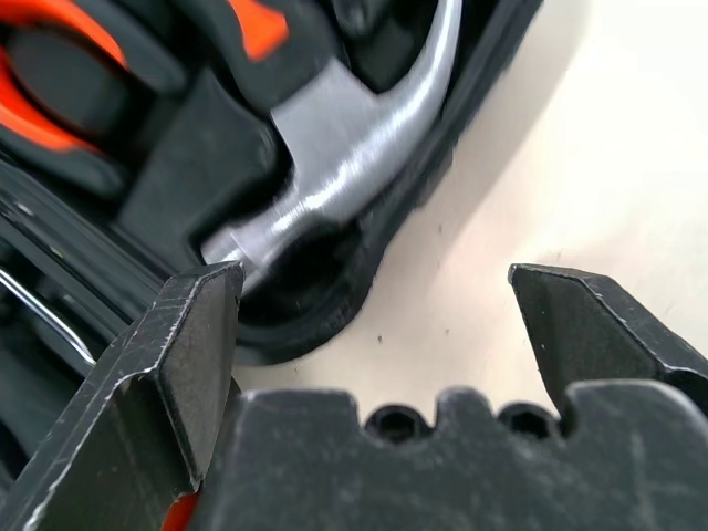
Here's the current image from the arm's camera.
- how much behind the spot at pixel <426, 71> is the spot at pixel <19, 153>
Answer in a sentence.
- Subtracting the depth of the spot at pixel <426, 71> from that of the spot at pixel <19, 153> gives 2.9 cm.
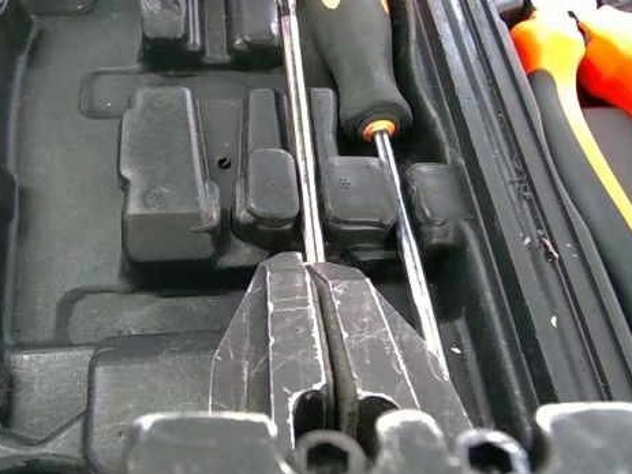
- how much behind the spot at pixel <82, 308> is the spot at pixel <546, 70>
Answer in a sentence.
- Subtracting the depth of the spot at pixel <82, 308> from that of the spot at pixel <546, 70> gives 3.3 cm.
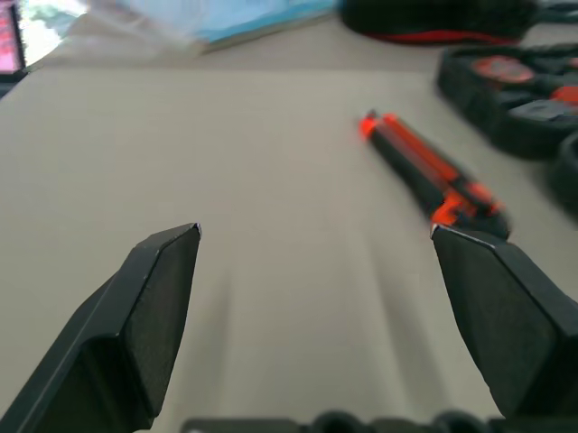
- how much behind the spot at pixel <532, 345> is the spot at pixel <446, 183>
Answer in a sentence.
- Subtracting the depth of the spot at pixel <532, 345> from that of the spot at pixel <446, 183> gives 14.0 cm.
